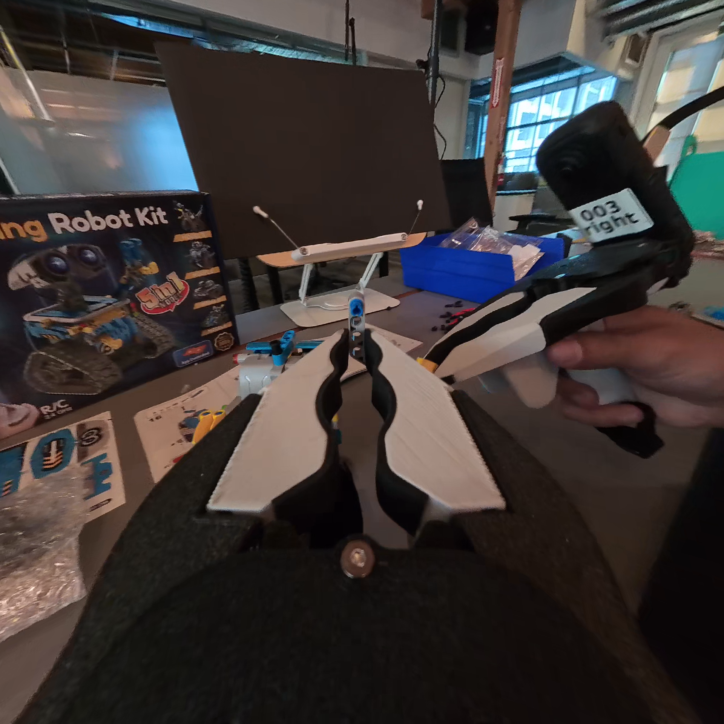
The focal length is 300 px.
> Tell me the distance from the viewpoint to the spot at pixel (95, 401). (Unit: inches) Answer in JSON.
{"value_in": 14.8}
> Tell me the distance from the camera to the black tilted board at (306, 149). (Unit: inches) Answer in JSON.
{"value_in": 19.0}
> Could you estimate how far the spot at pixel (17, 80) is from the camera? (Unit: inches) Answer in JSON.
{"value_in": 100.7}
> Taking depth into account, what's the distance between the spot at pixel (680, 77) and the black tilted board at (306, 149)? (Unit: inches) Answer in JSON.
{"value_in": 283.4}
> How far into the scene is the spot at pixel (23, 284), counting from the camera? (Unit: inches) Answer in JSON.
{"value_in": 11.6}
